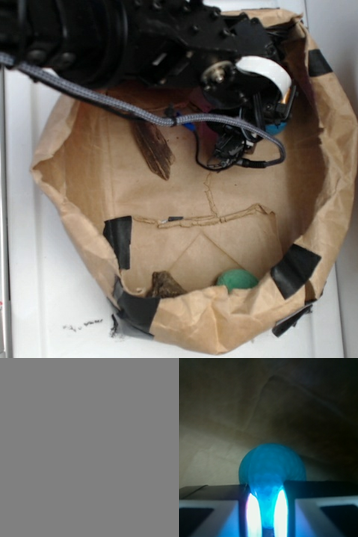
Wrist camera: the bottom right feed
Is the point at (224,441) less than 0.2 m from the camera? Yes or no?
yes

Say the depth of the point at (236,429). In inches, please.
3 in

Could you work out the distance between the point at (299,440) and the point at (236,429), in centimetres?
4 cm

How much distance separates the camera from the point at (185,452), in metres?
0.08 m

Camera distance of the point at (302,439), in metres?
0.08 m

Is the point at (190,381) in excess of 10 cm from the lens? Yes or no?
no

